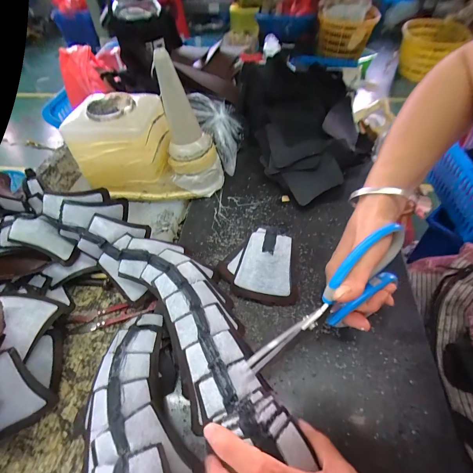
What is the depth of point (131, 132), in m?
0.359
